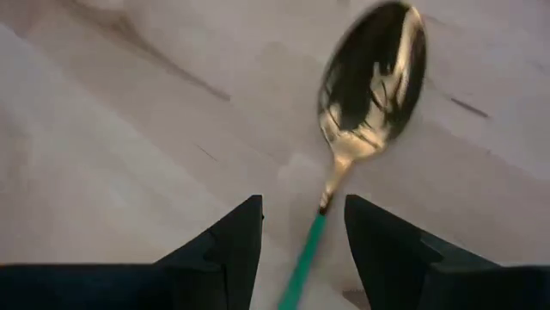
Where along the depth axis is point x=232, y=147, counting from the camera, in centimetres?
15
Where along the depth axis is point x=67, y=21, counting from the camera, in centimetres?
21
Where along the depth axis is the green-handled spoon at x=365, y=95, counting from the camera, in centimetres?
13
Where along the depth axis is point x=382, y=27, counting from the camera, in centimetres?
12
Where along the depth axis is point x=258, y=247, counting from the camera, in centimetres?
9
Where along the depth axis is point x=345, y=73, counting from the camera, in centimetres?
13
